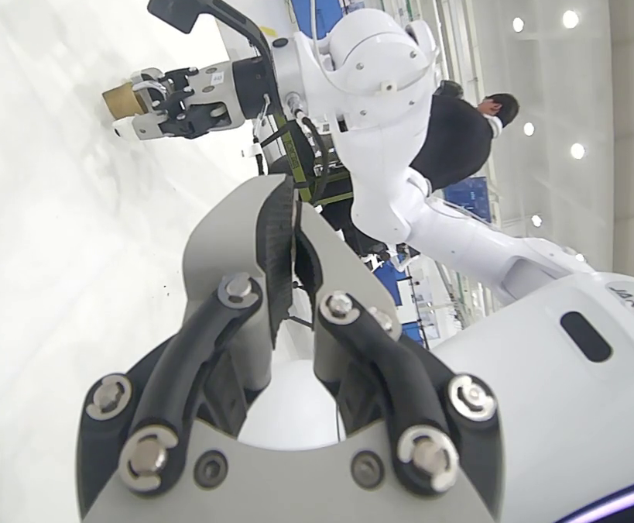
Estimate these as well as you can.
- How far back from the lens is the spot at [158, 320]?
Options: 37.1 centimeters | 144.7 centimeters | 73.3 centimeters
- 37.1 centimeters
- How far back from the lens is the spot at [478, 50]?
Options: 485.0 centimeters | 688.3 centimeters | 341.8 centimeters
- 485.0 centimeters
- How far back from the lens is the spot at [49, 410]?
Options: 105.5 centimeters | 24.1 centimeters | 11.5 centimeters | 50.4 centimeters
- 24.1 centimeters
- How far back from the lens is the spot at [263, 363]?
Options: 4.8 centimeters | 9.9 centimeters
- 9.9 centimeters
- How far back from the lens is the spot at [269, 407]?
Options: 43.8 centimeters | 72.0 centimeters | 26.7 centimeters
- 43.8 centimeters
